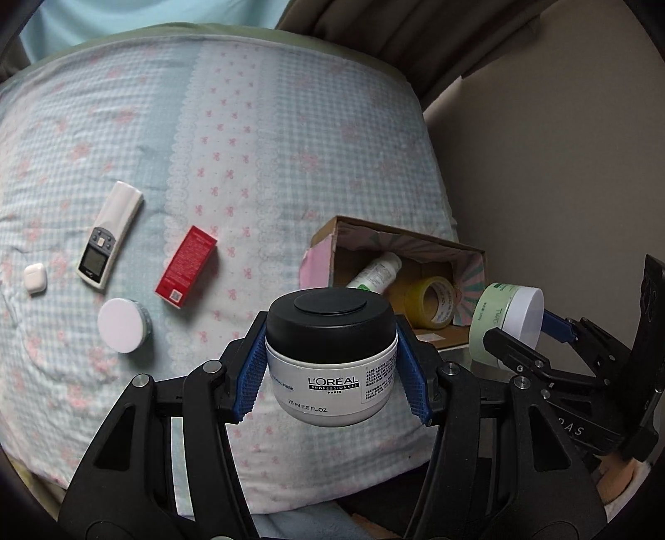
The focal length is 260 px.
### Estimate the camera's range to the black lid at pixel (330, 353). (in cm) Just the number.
7.8

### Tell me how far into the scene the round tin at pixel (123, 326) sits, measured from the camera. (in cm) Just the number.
22.6

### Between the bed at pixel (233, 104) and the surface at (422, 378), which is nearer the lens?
surface at (422, 378)

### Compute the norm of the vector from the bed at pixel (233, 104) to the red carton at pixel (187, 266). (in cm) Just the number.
30.5

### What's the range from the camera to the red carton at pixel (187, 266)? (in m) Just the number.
0.290

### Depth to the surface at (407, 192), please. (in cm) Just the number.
50.8

